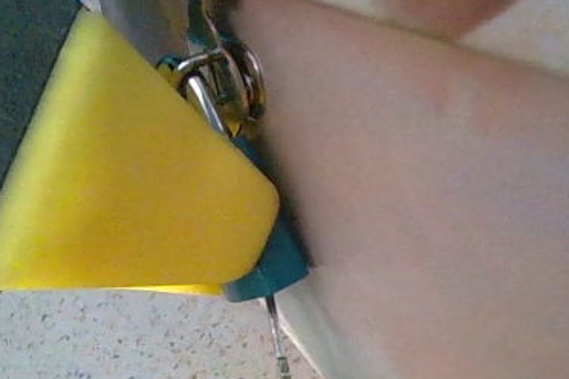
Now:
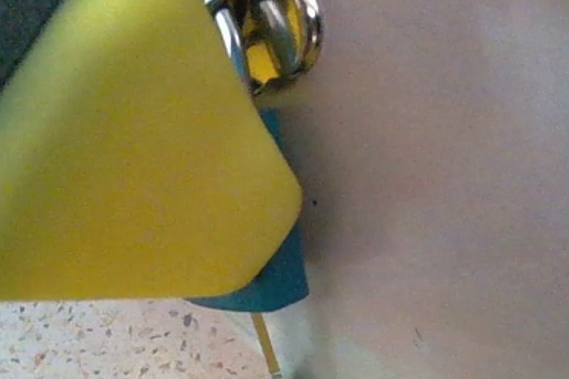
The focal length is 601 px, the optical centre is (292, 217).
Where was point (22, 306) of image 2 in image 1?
[172, 341]
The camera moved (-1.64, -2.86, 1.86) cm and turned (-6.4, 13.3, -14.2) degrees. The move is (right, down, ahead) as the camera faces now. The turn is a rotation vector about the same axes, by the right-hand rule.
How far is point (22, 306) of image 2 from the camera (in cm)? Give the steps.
In image 1: (172, 341)
Lens distortion: small
Corrected for the turn = (172, 341) rotated by (6.4, -13.3, 14.2) degrees = (0, 227)
Parallax in y = 227 − 306 = -79 px
Pixels from centre = 227 − 217 = 10 px
Depth = (focal length × move down − pixels from centre × move ahead) ÷ parallax = (601 × (-2.86) − 10 × 1.86) ÷ (-79) = (-1718.86 − 18.6) ÷ (-79) = -1737.46 ÷ (-79) = 22.0 cm
